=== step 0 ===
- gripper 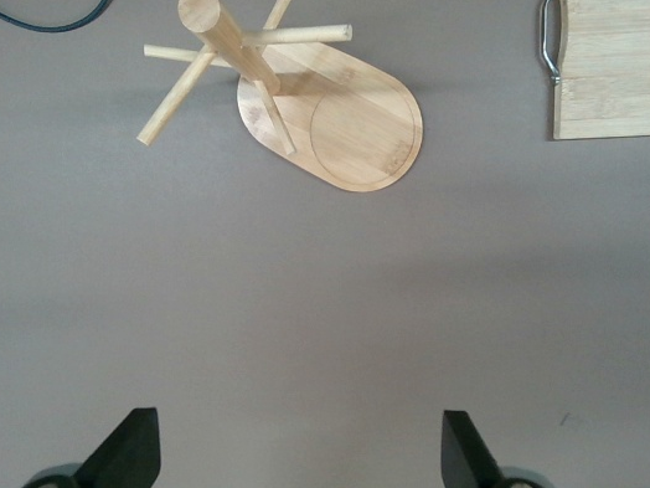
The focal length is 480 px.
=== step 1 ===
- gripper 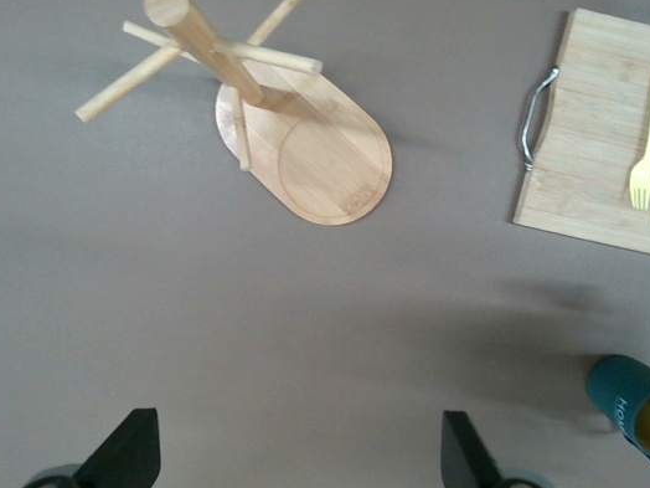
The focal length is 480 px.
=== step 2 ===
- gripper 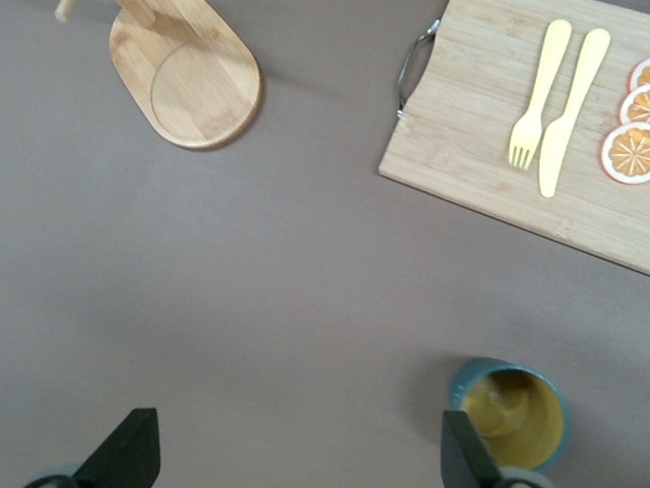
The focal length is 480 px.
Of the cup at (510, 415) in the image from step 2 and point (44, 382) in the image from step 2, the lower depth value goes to the cup at (510, 415) in the image from step 2.
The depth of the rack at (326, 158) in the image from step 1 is 54.6 cm.
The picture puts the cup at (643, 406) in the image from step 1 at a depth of 52.7 cm.
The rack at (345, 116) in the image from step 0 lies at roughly 54.9 cm from the camera.
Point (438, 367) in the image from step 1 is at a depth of 58.8 cm.
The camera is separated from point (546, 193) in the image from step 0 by 56.9 cm.
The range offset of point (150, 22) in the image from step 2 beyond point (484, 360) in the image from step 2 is 11.5 cm.
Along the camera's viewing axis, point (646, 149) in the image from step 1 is 52.8 cm out.
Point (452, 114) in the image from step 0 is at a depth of 55.6 cm.
